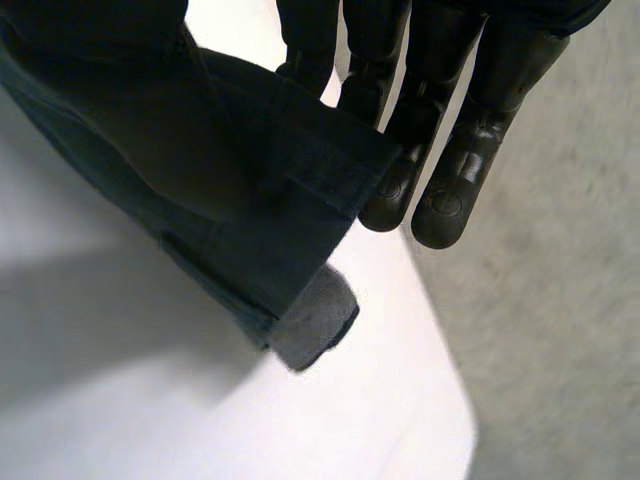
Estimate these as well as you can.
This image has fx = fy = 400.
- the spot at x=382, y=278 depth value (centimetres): 54.1
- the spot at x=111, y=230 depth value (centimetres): 22.2
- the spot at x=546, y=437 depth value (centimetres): 57.4
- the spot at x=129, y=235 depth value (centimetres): 23.0
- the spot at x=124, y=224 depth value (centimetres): 23.1
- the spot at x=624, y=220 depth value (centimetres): 50.3
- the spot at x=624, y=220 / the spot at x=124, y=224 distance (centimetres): 57.8
